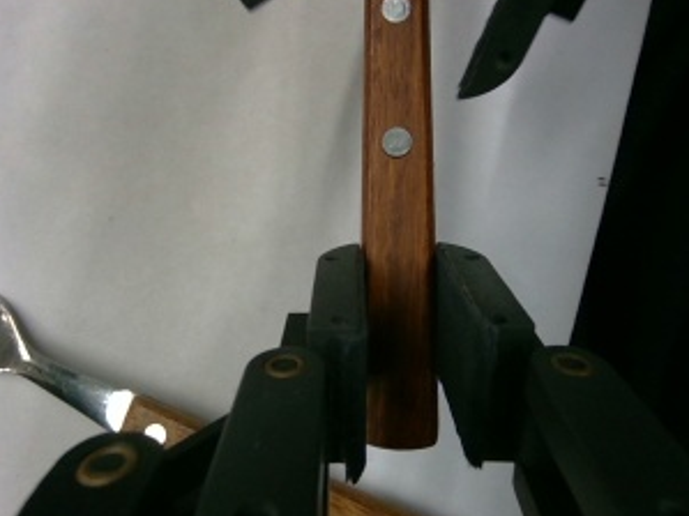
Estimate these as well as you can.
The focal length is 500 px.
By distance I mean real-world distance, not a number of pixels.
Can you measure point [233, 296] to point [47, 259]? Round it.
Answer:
A straight line from point [233, 296] to point [47, 259] would be 6 centimetres long.
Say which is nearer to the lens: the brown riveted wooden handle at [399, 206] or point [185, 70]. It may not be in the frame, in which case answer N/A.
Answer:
Between the brown riveted wooden handle at [399, 206] and point [185, 70], the lens is nearest to the brown riveted wooden handle at [399, 206].
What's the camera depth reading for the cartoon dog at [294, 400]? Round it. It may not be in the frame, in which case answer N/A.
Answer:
N/A
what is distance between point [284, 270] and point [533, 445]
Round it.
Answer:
The Euclidean distance from point [284, 270] to point [533, 445] measures 10 centimetres.
